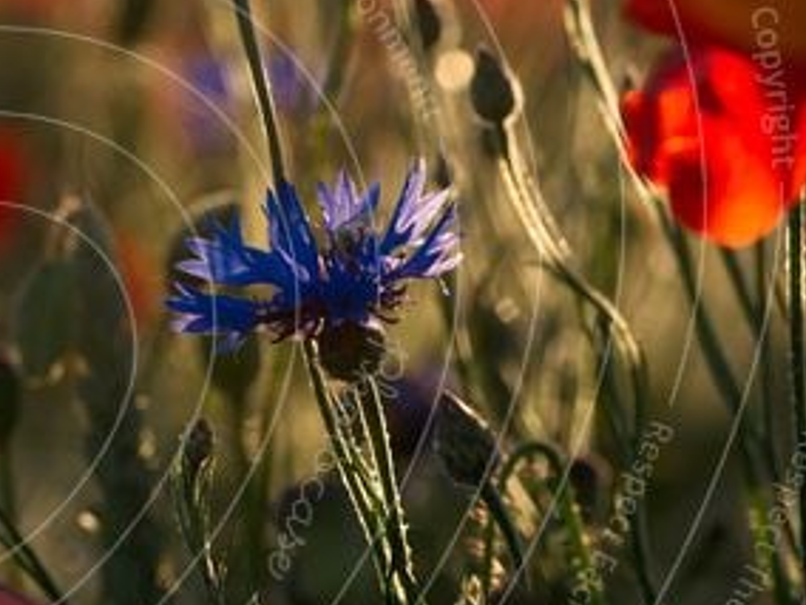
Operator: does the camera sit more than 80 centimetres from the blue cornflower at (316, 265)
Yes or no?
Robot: no
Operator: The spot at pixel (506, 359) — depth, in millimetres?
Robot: I'd say 550 millimetres.
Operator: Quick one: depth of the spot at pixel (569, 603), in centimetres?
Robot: I'd say 51.8 centimetres.
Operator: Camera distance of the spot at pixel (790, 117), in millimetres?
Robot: Estimated at 517 millimetres.
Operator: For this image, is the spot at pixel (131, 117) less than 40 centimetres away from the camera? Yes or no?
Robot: no
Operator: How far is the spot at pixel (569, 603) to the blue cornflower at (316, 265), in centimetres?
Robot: About 6.2 centimetres.
